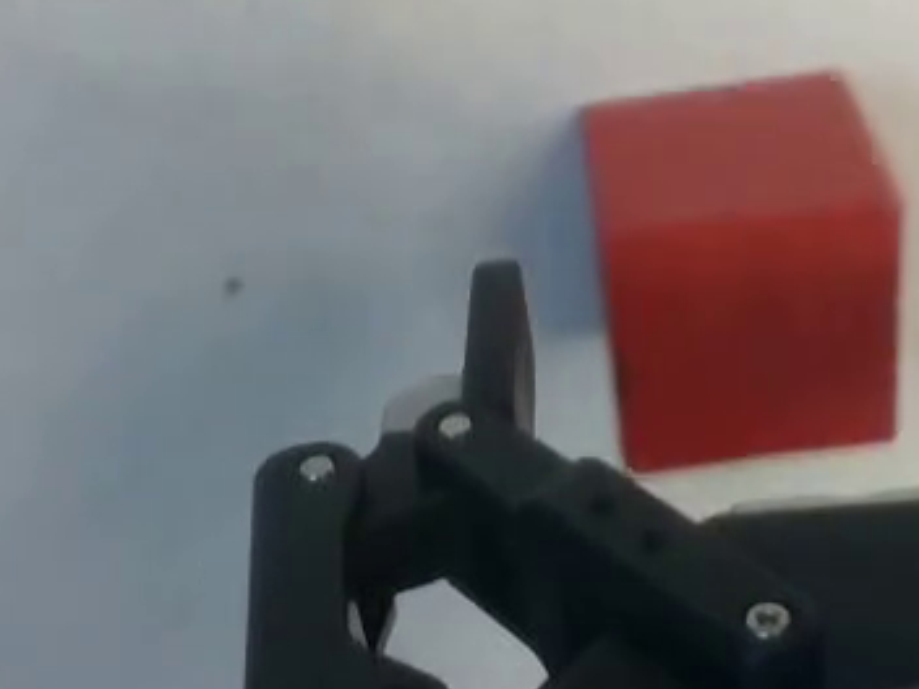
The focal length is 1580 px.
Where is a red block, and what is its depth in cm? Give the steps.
Location: (750, 215)
Opposite edges: (603, 288), (898, 252)
Span in pixels = sqrt((898 - 603)**2 + (288 - 252)**2) = 297 px
True span ~ 4.5 cm
Distance from the camera = focal length * true span / span in pixels = 1580 * 4.5 / 297 = 23.9 cm
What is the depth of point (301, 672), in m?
0.151
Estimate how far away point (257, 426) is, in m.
0.328
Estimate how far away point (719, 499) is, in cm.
34.6
